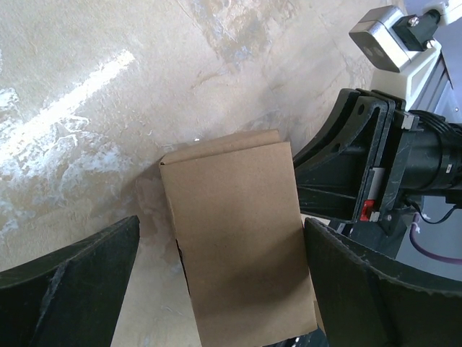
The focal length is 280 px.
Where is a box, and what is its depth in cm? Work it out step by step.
Position in the image: (231, 216)
Opposite edges: (179, 255), (303, 227)
Size in the image = √((303 − 179)² + (255 − 227)²) = 127 px
Actual size ≈ 6.0 cm
Distance = focal length × actual size / size in the image = 280 × 6.0 / 127 = 13.2 cm
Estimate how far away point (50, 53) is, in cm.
18.4
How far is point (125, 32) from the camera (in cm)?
21.2
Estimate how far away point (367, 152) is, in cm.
20.7
